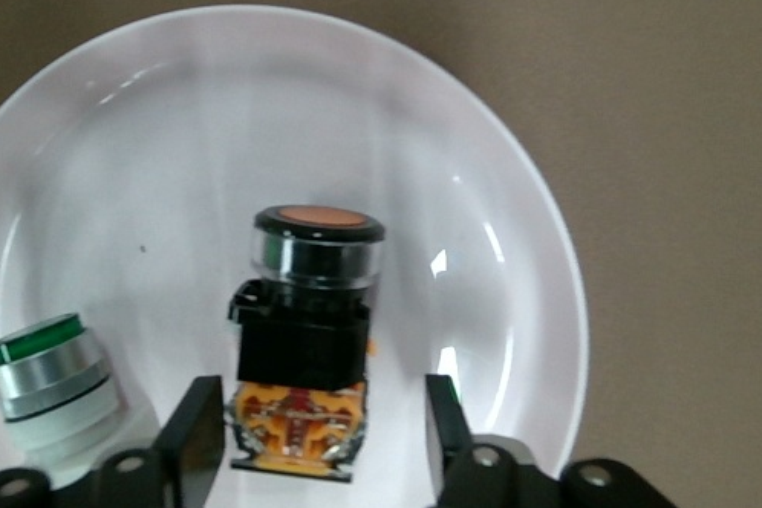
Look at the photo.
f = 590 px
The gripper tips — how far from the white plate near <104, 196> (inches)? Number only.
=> 3.4
